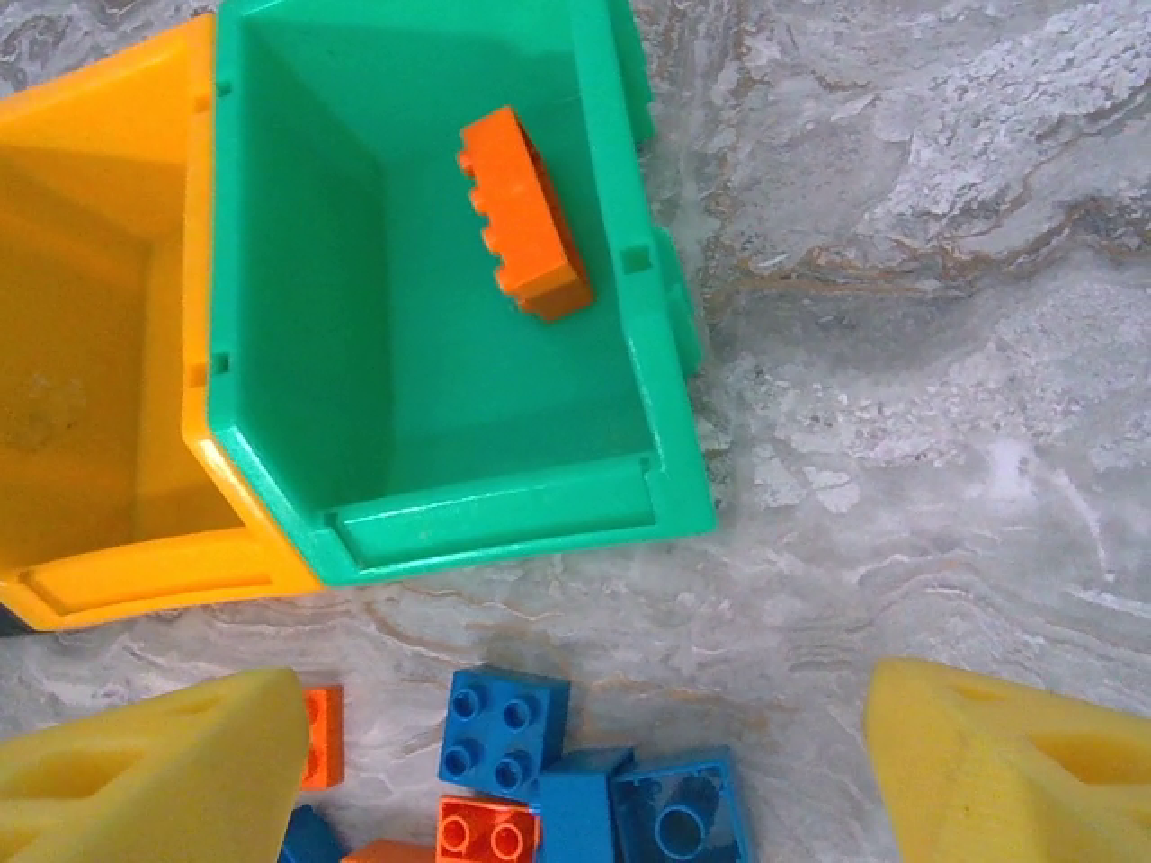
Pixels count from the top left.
The vector from the yellow-orange bin @ [117, 525] to the orange brick @ [542, 274] has a length of 19.1 cm.
The scene depth at the green container is 24.8 cm.
From the image, the width of the blue brick @ [506, 714] is estimated at 3.5 cm.
The depth of the blue brick @ [506, 714] is 20.0 cm.
In this photo, of the yellow-orange bin and the orange brick @ [542, 274], the one closer to the camera is the orange brick.
